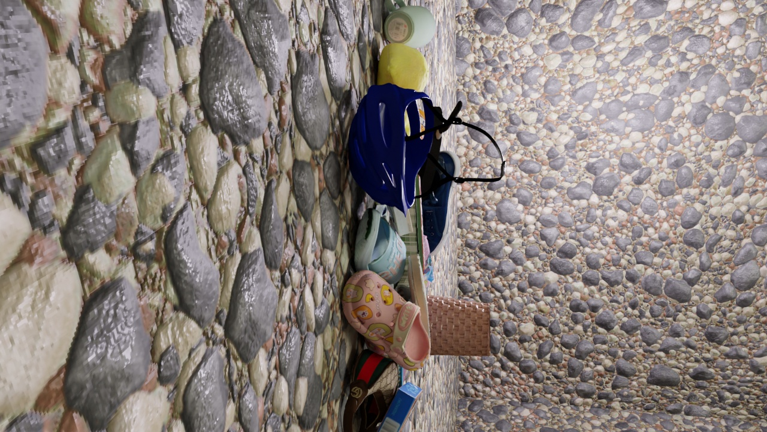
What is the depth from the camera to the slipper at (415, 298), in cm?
98.0
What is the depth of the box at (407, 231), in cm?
105.8
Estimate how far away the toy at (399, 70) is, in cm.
99.8
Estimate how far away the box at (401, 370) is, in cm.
116.8
